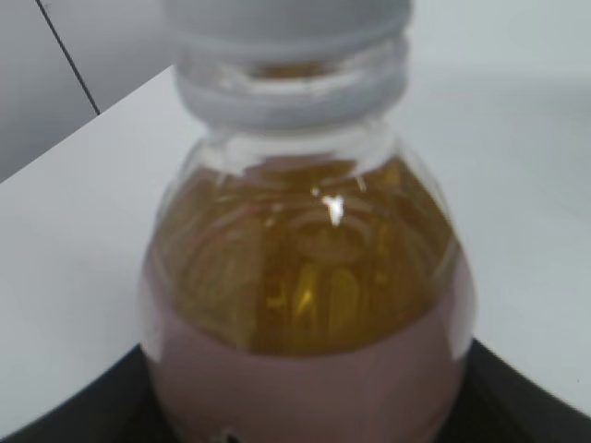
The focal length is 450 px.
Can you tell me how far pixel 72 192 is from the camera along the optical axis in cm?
40.7

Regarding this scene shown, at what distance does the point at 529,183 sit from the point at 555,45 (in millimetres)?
209

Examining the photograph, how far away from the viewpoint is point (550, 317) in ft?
0.81

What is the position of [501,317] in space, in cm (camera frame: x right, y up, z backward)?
(11.3, -6.1, -25.2)

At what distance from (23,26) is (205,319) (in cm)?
40.8

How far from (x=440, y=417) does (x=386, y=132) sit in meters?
0.32

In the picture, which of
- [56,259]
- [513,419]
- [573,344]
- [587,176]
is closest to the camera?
[513,419]

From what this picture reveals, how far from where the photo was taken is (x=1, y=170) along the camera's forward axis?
0.51 m

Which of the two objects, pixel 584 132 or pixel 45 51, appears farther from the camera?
pixel 45 51

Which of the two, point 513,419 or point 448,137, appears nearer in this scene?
point 513,419

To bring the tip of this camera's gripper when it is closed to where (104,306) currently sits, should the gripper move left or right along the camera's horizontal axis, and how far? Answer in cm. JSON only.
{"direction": "left", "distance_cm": 13.0}

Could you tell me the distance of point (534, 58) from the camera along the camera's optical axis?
43.6 centimetres

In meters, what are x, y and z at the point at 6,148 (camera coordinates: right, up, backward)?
(-0.319, 0.064, -0.505)

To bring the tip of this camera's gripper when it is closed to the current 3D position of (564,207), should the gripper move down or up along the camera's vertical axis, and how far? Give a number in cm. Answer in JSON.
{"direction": "up", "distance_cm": 3.4}

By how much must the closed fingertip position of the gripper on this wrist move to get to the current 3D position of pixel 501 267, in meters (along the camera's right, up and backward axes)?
(0.121, -0.002, -0.155)

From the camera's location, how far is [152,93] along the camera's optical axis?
0.52 m

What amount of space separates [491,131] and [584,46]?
0.540ft

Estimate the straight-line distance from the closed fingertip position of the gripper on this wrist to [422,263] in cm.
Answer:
19.2

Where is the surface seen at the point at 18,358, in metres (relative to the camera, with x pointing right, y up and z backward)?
(-0.174, -0.096, -0.286)

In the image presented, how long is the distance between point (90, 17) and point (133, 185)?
269 millimetres

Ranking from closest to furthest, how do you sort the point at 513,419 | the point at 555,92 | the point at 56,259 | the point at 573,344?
the point at 513,419 < the point at 573,344 < the point at 56,259 < the point at 555,92

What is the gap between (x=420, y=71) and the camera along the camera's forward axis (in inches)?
17.92

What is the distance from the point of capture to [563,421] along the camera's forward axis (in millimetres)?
71

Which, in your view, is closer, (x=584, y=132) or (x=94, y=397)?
(x=94, y=397)

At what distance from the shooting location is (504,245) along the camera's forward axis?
28.6cm

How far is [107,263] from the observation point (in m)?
0.34

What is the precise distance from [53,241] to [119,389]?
326mm
